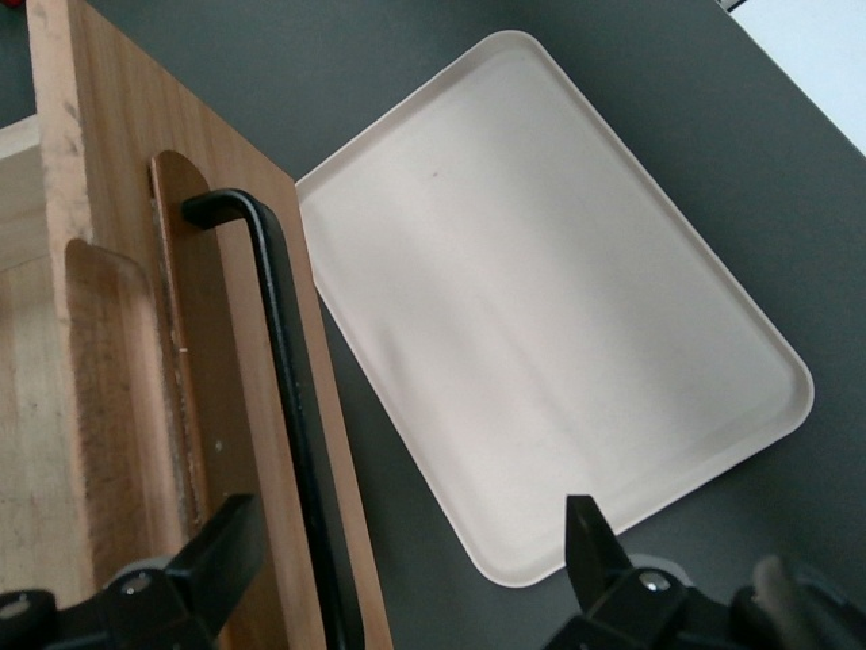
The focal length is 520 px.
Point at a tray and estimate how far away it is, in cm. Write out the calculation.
Position in the image: (555, 344)
Edges: (417, 90), (664, 506)
Size in pixels = √((664 - 417)² + (506 - 90)²) = 484 px
Real size ≈ 38.6 cm
Distance = focal length × real size / size in pixels = 520 × 38.6 / 484 = 41.5 cm
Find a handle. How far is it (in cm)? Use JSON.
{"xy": [214, 209], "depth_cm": 17.5}
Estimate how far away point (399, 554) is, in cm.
41.0
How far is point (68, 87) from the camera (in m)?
0.151
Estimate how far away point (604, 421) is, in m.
0.383
